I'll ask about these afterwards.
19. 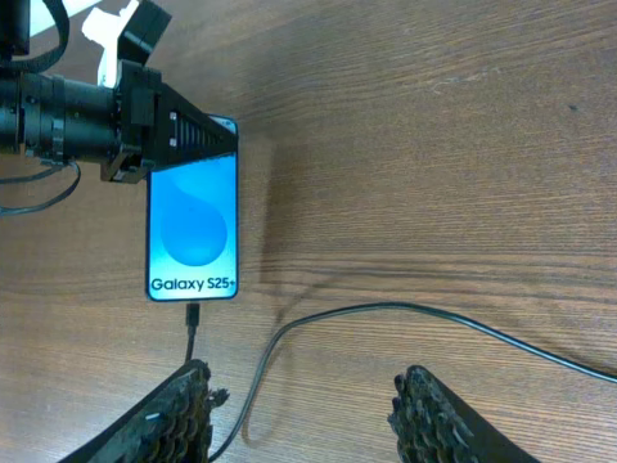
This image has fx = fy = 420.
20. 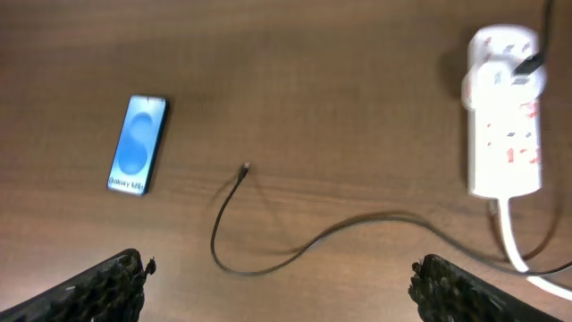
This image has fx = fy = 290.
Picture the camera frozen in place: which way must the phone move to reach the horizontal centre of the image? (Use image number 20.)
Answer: right
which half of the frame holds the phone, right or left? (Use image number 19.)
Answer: left
